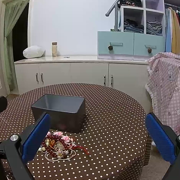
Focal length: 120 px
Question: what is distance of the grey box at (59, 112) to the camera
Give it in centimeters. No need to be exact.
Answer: 28

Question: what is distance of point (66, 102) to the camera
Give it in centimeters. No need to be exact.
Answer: 33

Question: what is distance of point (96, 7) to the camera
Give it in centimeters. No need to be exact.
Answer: 126

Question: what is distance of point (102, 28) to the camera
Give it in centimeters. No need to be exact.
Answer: 137

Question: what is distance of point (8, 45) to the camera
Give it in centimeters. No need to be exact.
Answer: 197

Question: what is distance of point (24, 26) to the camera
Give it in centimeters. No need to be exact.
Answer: 180

